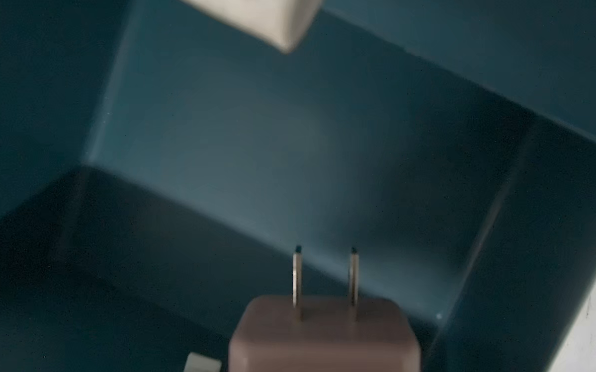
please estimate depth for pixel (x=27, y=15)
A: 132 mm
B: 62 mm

A

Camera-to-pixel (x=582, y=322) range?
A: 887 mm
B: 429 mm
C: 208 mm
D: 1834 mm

C

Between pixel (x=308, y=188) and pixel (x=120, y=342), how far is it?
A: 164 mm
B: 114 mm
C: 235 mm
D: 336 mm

B

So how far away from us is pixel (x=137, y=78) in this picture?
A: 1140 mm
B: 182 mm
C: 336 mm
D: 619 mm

B

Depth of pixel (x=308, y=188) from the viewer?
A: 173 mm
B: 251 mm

A

